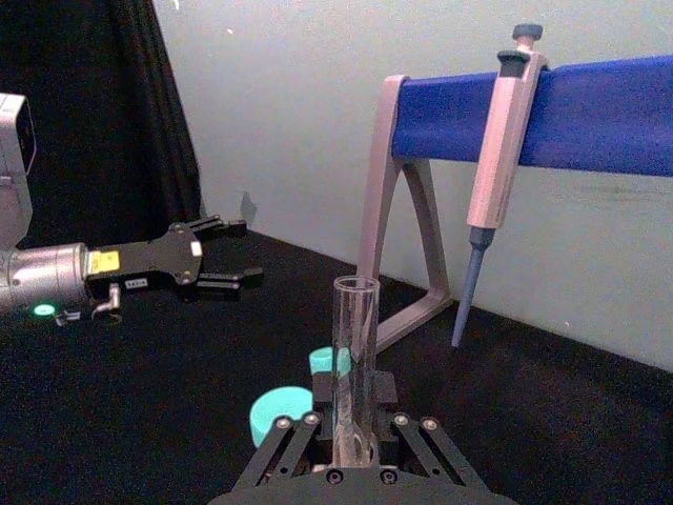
> The spot at x=669, y=127 or the table at x=226, y=258, which one's closer? Tell me briefly.
The spot at x=669, y=127, I think.
> How far away does the spot at x=102, y=22 sit from the point where this was shot (cm)? Round it. Tell me briefly.
That's 83 centimetres.
> Which one is closer to the lens, the spot at x=189, y=23 or the spot at x=623, y=146, in this image? Tell me briefly.
Closer: the spot at x=623, y=146
